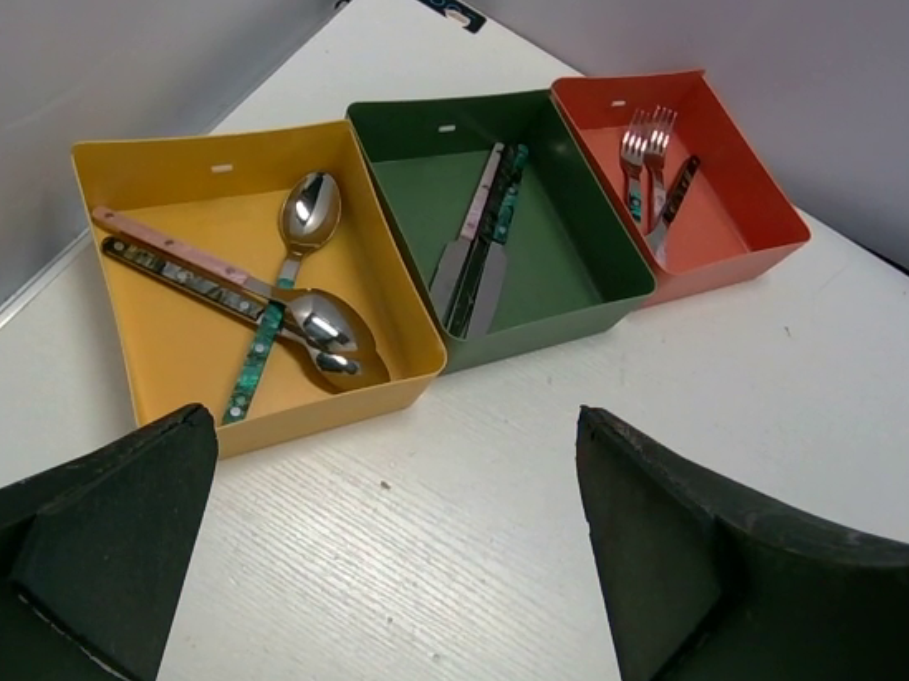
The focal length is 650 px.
(1) Given the gripper's current pointing direction, how far ahead of the fingertips is the green tray located at (578, 274), in m?
Solution: 0.307 metres
(2) how far is the hand from the yellow tray located at (214, 193) at the finger tips
Give it in m.
Solution: 0.368 metres
(3) The green tray located at (578, 274) on the left side of the tool?
Solution: No
